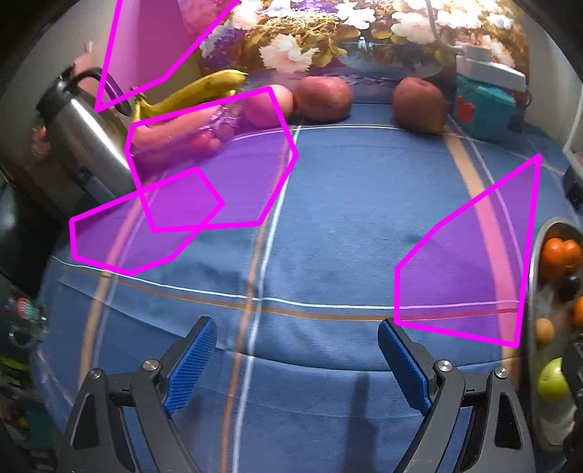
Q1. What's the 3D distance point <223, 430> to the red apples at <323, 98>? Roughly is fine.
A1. 0.35 m

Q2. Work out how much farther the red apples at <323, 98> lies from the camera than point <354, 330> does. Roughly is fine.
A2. 0.09 m

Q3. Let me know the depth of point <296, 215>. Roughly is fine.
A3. 0.20 m

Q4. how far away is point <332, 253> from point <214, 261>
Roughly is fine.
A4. 0.10 m

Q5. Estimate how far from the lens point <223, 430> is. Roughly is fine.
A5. 0.12 m

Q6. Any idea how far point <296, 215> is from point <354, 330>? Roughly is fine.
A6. 0.11 m

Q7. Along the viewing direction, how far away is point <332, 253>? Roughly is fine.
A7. 0.17 m

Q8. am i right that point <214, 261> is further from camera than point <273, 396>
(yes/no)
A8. yes

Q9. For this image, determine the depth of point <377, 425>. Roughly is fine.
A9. 0.11 m

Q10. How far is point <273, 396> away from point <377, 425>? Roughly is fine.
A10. 0.07 m

